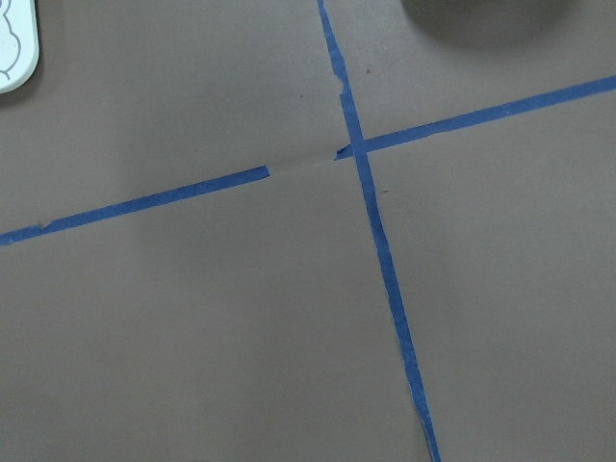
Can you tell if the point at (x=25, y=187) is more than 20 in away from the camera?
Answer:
No.
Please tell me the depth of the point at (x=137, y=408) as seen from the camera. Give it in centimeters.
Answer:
34.2 cm.
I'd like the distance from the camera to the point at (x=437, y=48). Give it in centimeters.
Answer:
34.2 cm.
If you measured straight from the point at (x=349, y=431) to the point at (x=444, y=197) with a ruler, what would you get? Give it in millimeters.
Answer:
185 mm.
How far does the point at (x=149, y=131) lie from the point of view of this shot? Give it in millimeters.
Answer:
362 mm.
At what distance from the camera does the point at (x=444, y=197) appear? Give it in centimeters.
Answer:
33.1 cm.
